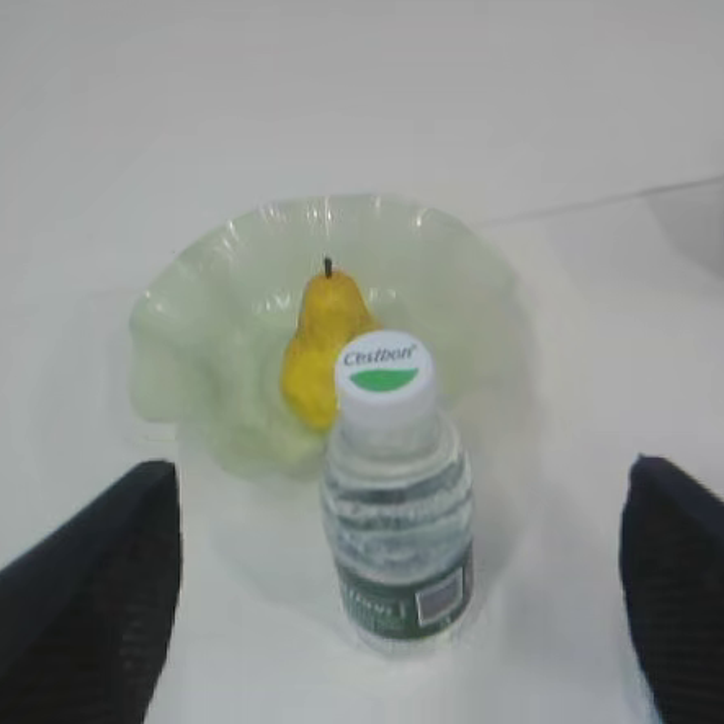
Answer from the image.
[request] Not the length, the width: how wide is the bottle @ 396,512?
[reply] 2.1 inches
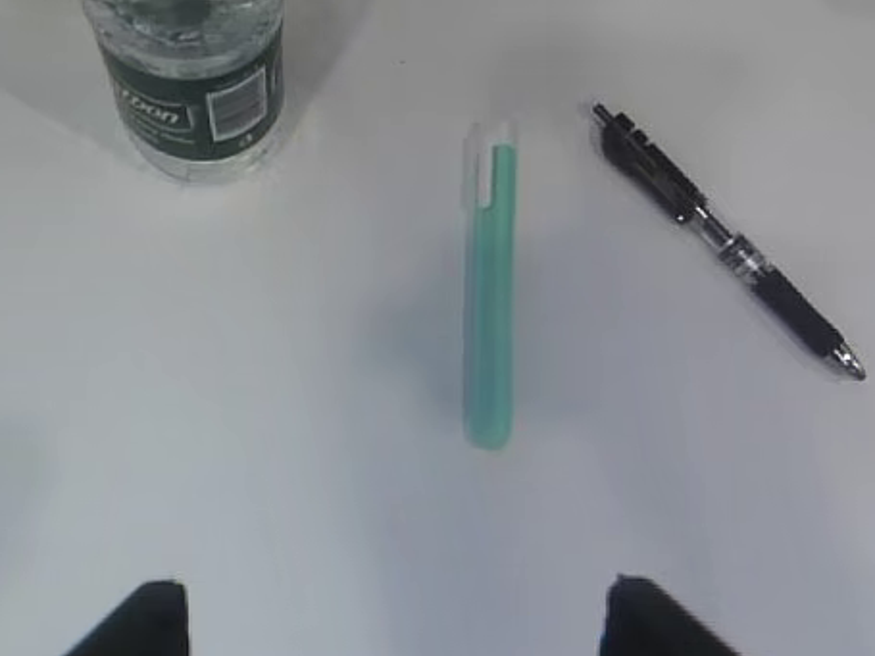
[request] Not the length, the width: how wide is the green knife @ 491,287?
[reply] 0.7 inches
